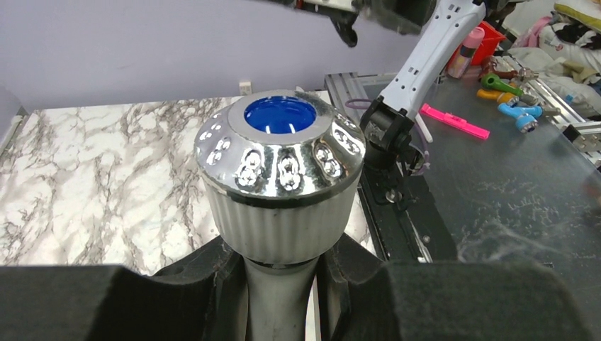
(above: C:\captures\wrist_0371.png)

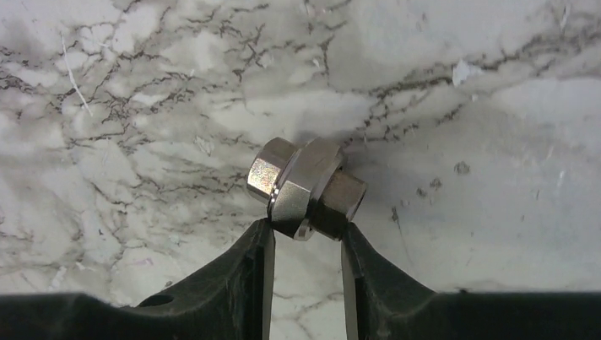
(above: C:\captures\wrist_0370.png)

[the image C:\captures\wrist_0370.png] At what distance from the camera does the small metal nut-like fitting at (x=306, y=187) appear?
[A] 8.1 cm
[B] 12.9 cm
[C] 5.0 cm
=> B
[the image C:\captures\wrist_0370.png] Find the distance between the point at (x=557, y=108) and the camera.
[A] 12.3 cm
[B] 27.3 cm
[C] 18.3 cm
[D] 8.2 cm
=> A
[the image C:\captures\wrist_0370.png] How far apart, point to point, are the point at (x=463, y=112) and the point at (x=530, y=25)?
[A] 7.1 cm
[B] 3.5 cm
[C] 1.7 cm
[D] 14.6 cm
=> B
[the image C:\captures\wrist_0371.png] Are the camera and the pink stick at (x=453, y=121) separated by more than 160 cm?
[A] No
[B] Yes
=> A
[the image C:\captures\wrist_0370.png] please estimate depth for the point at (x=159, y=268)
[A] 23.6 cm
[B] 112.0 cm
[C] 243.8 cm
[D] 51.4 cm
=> A
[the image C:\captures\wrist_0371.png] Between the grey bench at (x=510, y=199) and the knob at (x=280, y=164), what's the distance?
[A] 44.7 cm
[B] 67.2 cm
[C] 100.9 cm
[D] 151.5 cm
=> B
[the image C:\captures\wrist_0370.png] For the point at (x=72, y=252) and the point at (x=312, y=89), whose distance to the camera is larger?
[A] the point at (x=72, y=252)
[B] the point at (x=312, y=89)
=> A
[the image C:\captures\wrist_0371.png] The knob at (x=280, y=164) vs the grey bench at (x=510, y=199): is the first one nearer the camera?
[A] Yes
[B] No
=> A
